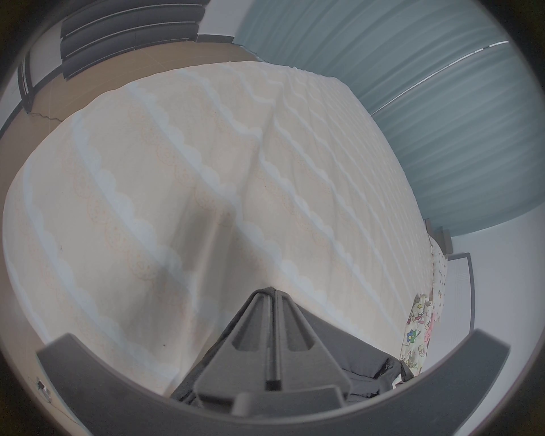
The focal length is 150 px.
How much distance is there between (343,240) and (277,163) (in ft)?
0.483

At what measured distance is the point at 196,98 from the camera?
0.136m

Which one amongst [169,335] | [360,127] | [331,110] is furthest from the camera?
[360,127]

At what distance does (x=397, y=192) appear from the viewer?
496mm

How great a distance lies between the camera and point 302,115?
256 millimetres

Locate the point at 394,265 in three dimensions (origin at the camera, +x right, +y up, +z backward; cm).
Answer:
(32.2, -12.6, -31.0)

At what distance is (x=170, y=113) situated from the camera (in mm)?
117

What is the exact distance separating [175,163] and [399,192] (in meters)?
0.773

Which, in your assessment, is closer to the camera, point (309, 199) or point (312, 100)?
point (309, 199)

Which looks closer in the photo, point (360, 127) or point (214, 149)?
point (214, 149)

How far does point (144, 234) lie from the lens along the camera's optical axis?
0.092m

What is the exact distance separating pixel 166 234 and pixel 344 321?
0.802 feet

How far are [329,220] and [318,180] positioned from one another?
0.205ft

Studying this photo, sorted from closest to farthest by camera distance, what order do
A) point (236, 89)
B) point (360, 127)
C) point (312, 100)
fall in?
point (236, 89)
point (312, 100)
point (360, 127)

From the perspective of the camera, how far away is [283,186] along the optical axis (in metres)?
0.178

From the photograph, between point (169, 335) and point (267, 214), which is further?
point (267, 214)

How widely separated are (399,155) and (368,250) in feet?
4.614

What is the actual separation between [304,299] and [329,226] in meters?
0.104

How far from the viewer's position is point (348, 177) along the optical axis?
0.892 feet

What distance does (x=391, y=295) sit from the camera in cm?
27.5

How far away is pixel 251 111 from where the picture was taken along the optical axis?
0.589 ft

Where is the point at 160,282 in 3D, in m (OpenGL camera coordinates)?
(-0.084, -0.049, -0.090)

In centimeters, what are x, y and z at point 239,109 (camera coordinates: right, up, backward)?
(-4.3, 14.8, -17.1)
